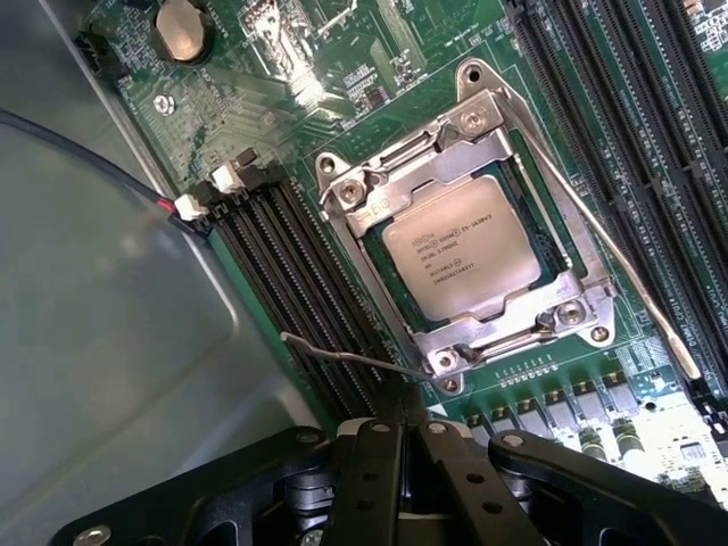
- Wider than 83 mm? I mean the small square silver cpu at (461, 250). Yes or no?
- No
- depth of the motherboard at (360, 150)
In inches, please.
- Roughly 6.2 in
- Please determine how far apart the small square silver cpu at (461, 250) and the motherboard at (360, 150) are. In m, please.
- Roughly 0.050 m
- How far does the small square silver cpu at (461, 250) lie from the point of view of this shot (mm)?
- Roughly 150 mm
